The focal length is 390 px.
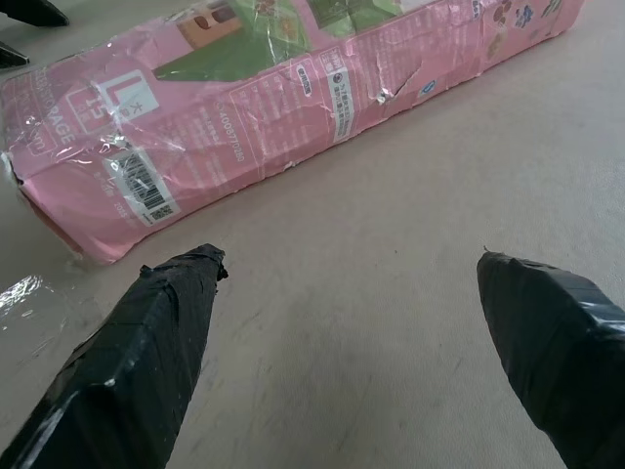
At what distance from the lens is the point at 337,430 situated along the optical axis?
0.327ft

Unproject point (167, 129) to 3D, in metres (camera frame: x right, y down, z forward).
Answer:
(-0.050, -0.038, 0.136)

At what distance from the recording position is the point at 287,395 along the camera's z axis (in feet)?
0.354

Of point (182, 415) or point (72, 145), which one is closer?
point (182, 415)

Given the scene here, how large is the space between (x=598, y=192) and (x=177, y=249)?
6.24 inches

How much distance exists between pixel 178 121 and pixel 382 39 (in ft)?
0.292

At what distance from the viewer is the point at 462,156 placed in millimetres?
157

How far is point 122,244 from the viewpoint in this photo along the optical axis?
0.153 metres

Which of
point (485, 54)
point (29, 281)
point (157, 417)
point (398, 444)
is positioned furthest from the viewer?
point (485, 54)

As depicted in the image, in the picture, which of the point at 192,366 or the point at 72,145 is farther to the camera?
the point at 72,145

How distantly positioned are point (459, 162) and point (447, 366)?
0.282 ft

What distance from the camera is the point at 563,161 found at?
5.82 inches

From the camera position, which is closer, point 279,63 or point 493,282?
point 493,282

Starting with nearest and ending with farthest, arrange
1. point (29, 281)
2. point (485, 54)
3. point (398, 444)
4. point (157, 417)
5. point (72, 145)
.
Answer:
point (157, 417) < point (398, 444) < point (72, 145) < point (29, 281) < point (485, 54)

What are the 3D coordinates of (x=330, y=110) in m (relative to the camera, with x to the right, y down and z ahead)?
(0.010, -0.052, 0.162)

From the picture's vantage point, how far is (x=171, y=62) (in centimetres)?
13.6

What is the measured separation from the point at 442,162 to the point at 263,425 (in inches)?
4.65

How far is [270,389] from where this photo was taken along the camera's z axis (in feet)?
0.360

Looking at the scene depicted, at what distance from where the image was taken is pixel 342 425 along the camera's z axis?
100mm

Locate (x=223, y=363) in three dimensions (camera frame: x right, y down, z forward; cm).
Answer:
(-2.6, 3.9, 11.7)

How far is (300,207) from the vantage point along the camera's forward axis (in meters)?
0.153

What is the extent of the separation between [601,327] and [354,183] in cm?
10.7

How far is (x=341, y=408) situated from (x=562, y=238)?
0.092 m
